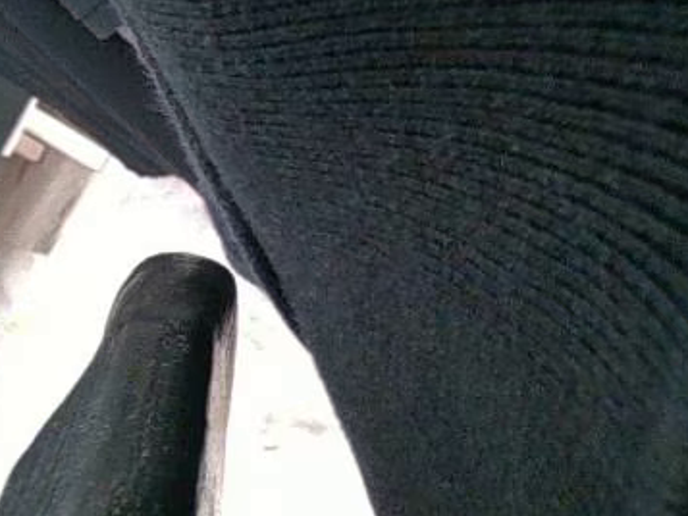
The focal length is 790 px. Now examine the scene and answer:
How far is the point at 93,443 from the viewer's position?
0.202ft

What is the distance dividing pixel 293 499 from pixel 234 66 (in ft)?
2.648

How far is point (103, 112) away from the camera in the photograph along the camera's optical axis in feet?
2.427

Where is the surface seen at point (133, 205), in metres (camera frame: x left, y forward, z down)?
(0.292, 1.062, -0.073)

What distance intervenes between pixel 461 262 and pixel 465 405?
1.5 centimetres

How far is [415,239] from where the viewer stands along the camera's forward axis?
0.069m

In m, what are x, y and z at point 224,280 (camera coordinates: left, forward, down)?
(0.015, 0.095, 0.003)

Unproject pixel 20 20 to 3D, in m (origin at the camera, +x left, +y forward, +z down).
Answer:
(0.274, 0.635, -0.201)

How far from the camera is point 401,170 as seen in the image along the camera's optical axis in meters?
0.066

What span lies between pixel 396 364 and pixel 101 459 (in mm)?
33

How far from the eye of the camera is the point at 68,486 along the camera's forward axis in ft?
0.194

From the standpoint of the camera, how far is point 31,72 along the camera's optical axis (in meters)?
0.712

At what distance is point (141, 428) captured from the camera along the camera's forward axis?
2.47 inches

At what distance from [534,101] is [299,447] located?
2.664 feet

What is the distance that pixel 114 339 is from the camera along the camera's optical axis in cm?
7.7

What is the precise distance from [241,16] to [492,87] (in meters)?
0.021

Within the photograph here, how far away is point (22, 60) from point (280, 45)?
720mm

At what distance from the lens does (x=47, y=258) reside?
1122 millimetres
